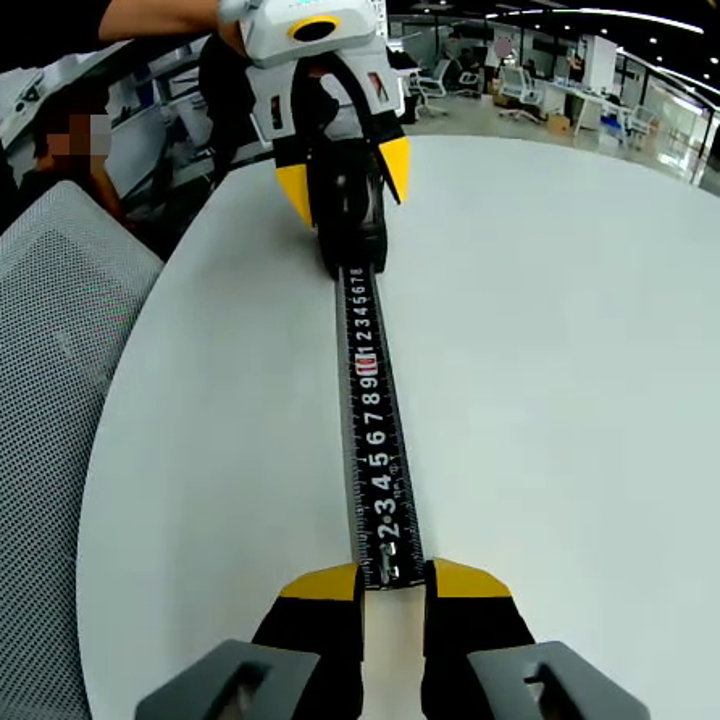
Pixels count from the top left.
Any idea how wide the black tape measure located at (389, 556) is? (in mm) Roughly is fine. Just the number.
24
